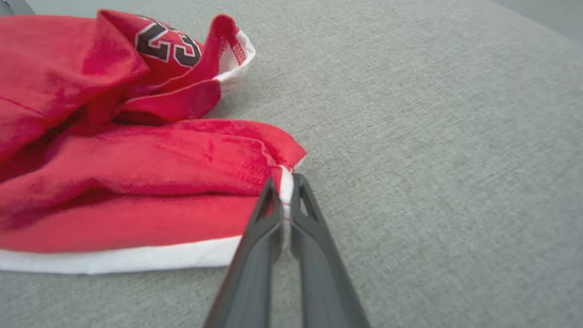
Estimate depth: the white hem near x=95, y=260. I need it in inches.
Depth: 4.4 in.

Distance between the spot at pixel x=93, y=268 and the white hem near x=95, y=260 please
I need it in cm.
Around 0.4 cm.

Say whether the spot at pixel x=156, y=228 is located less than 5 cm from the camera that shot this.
no

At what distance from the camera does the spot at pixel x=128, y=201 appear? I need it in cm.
Approximately 11.5 cm.

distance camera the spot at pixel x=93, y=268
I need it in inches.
The camera is 4.4 in from the spot at pixel x=93, y=268.

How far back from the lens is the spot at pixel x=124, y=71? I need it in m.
I'd estimate 0.121 m.

